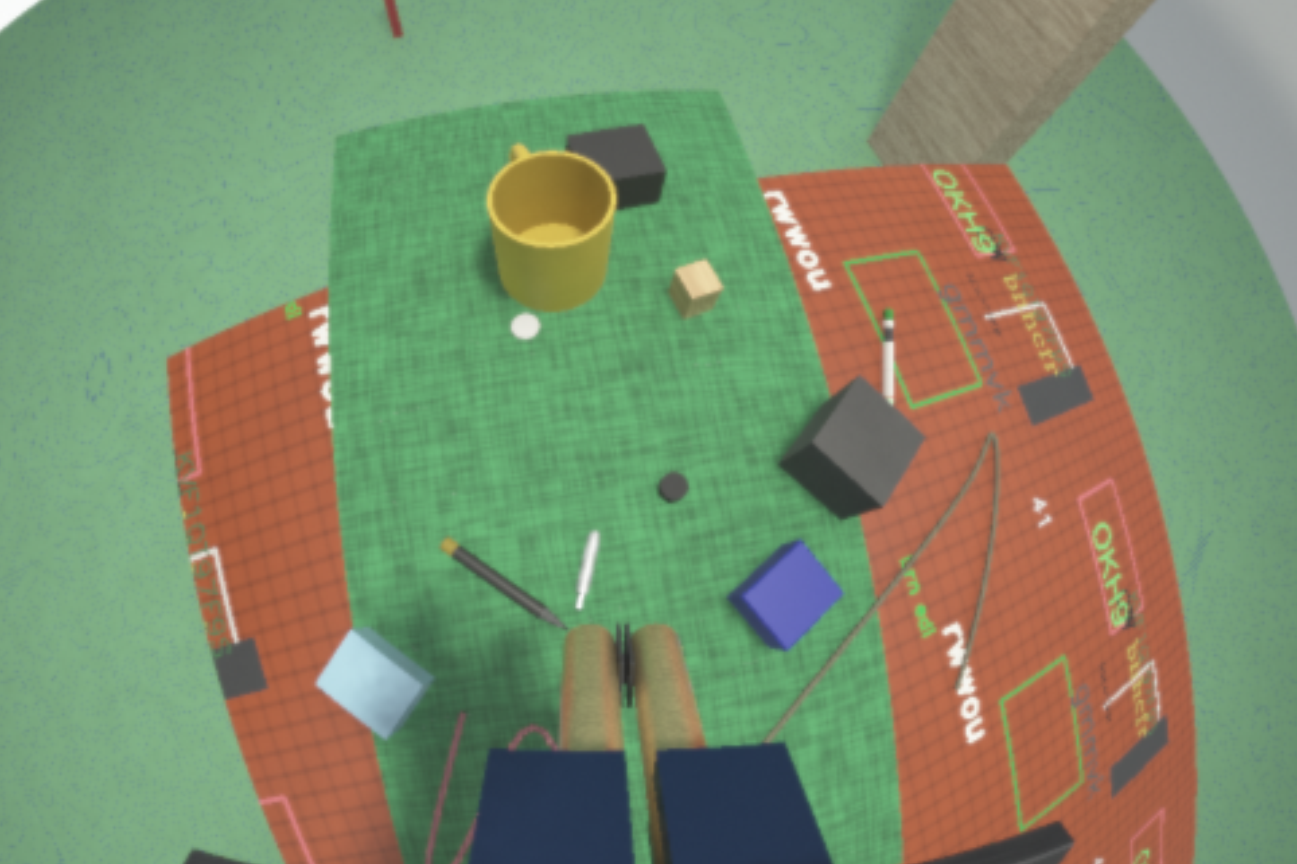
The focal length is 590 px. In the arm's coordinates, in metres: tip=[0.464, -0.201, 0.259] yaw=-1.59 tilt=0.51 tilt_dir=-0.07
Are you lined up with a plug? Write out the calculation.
Plug: at (587, 569)
Going straight down, the gripper lands at: (585, 616)
Gap right in the image ≈ 0.001 m
Gap up in the image ≈ 0.030 m
Image right, in the arm's axes = (cos(yaw), sin(yaw)) = (cos(-1.59), sin(-1.59)) = (-0.019, -1.000)
Image up, in the arm's axes = (-sin(yaw), cos(yaw)) = (1.000, -0.019)
Move = gap right · image right + gap up · image up = 0.001 · (-0.019, -1.000) + 0.030 · (1.000, -0.019) = (0.030, -0.002) m
Goal = tip + move = (0.464, -0.201) + (0.030, -0.002) = (0.494, -0.203) m
Distance to move = √(0.030² + (-0.002)²) = 0.030 m
Lined up (within 0.02 m)? 0.030 ≥ 0.02, so no
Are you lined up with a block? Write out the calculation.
Block: at (787, 596)
Going straight down, the gripper lands at: (585, 616)
Gap right in the image ≈ 0.124 m
Gap up in the image ≈ 0.010 m
Image right, in the arm's axes = (cos(yaw), sin(yaw)) = (cos(-1.59), sin(-1.59)) = (-0.019, -1.000)
Image up, in the arm's axes = (-sin(yaw), cos(yaw)) = (1.000, -0.019)
Move = gap right · image right + gap up · image up = 0.124 · (-0.019, -1.000) + 0.010 · (1.000, -0.019) = (0.008, -0.124) m
Goal = tip + move = (0.464, -0.201) + (0.008, -0.124) = (0.472, -0.325) m
Distance to move = √(0.008² + (-0.124)²) = 0.124 m
Lined up (within 0.02 m)? 0.124 ≥ 0.02, so no
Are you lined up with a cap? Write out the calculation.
Cap: at (674, 488)
Going straight down, the gripper lands at: (585, 616)
Gap right in the image ≈ 0.056 m
Gap up in the image ≈ 0.082 m
Image right, in the arm's axes = (cos(yaw), sin(yaw)) = (cos(-1.59), sin(-1.59)) = (-0.019, -1.000)
Image up, in the arm's axes = (-sin(yaw), cos(yaw)) = (1.000, -0.019)
Move = gap right · image right + gap up · image up = 0.056 · (-0.019, -1.000) + 0.082 · (1.000, -0.019) = (0.081, -0.058) m
Goal = tip + move = (0.464, -0.201) + (0.081, -0.058) = (0.545, -0.259) m
Distance to move = √(0.081² + (-0.058)²) = 0.100 m
Lined up (within 0.02 m)? 0.100 ≥ 0.02, so no
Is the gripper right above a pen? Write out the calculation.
Pen: at (499, 582)
Going straight down, the gripper lands at: (585, 616)
Gap right in the image ≈ -0.055 m
Gap up in the image ≈ 0.021 m
Image right, in the arm's axes = (cos(yaw), sin(yaw)) = (cos(-1.59), sin(-1.59)) = (-0.019, -1.000)
Image up, in the arm's axes = (-sin(yaw), cos(yaw)) = (1.000, -0.019)
Move = gap right · image right + gap up · image up = -0.055 · (-0.019, -1.000) + 0.021 · (1.000, -0.019) = (0.022, 0.055) m
Goal = tip + move = (0.464, -0.201) + (0.022, 0.055) = (0.486, -0.146) m
Distance to move = √(0.022² + 0.055²) = 0.059 m
Lined up (within 0.02 m)? 0.059 ≥ 0.02, so no
